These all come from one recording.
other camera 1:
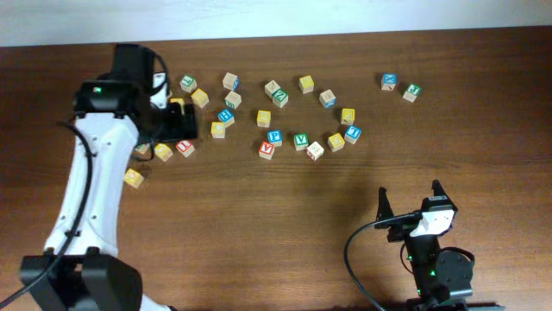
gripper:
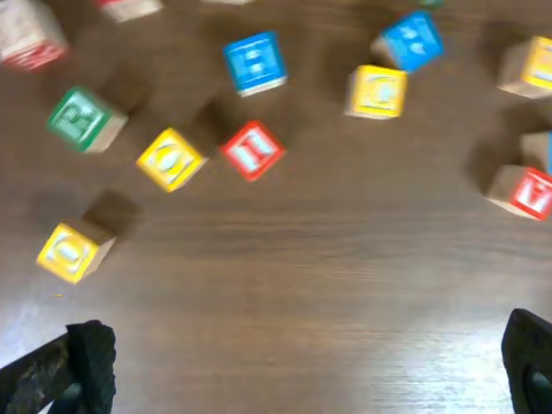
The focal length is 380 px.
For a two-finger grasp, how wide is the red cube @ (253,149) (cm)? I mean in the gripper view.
3.2
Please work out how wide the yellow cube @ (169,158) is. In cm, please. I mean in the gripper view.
3.2
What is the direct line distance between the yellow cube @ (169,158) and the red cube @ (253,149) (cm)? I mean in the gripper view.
5.4
